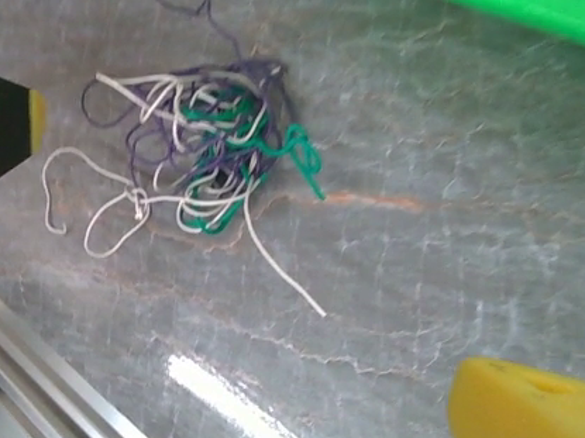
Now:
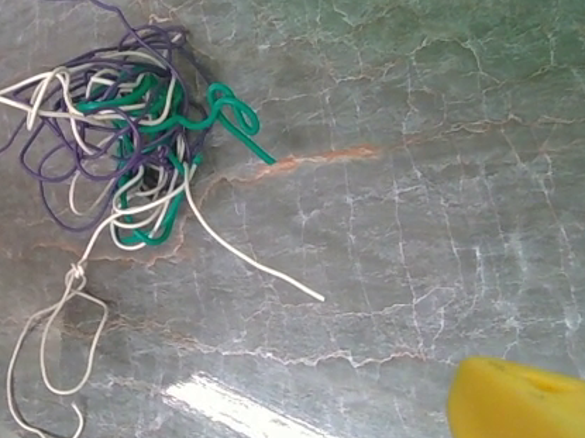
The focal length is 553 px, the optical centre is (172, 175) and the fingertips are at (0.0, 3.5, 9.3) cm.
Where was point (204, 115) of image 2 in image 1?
[279, 145]
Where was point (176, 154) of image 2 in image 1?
[248, 167]
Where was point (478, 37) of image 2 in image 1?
[525, 134]
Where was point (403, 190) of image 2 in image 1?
[432, 243]
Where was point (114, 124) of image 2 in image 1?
[206, 133]
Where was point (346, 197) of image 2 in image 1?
[383, 237]
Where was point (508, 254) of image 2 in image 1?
[503, 314]
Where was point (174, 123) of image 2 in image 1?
[253, 145]
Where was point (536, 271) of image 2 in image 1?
[522, 332]
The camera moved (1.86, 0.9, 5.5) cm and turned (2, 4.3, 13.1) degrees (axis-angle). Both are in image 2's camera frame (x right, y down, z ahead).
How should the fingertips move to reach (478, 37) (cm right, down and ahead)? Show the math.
Match in image 1: (525, 134)
Lens distortion: small
With the camera's turn undone = (525, 134) rotated by (-2, -4.3, -13.1) degrees = (453, 84)
Disparity in y = 84 - 37 = 47 px
Pixels from centre = 84 - 175 = -91 px
Depth = (focal length · move down - pixels from centre · move ahead) / disparity = (553 · 0.9 - (-91) · 5.5) / 47 = (497.7 - (-500.5)) / 47 = 998.2 / 47 = 21.2 cm
Right of the camera ≈ 11.9 cm
Down from the camera ≈ -5.4 cm
Offset = (right, down, depth) - fingertips = (11.9, -5.4, 21.2) - (0.0, 3.5, 9.3) = (11.9, -8.9, 11.9) cm
Between the fingers? no
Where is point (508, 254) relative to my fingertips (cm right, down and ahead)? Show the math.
Match in image 1: (503, 314)
Lens distortion: small
With the camera's turn undone = (503, 314) rotated by (-2, -4.3, -13.1) degrees = (475, 257)
Disparity in x = 475 - 508 = -33 px
Pixels from centre = 475 - 172 = 303 px
Depth = (focal length · move right - pixels from centre · move ahead) / disparity = (553 · 1.86 - 303 · 5.5) / (-33) = (1028.58 - 1666.5) / (-33) = -637.92 / (-33) = 19.3 cm
Right of the camera = (x - centre x) · depth / focal length = (508 - 172) · 19.3 / 553 = 11.7 cm
Down from the camera = (y - centre y) · depth / focal length = (254 - 175) · 19.3 / 553 = 2.8 cm
Offset = (right, down, depth) - fingertips = (11.7, 2.8, 19.3) - (0.0, 3.5, 9.3) = (11.7, -0.7, 10.0) cm
Between the fingers? no
